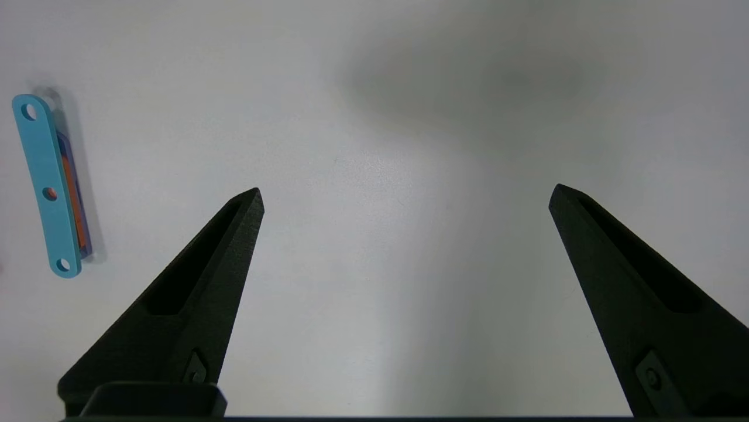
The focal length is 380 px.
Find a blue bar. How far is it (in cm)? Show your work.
Location: (47, 184)
Opposite edges: (28, 94), (71, 277)
Span in pixels = √((71 − 28)² + (277 − 94)²) = 188 px
Actual span ≈ 11.7 cm
Distance from the camera = focal length × actual span / span in pixels = 380 × 11.7 / 188 = 23.6 cm
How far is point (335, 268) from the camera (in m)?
0.245
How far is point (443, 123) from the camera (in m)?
0.210
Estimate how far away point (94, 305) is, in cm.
27.6
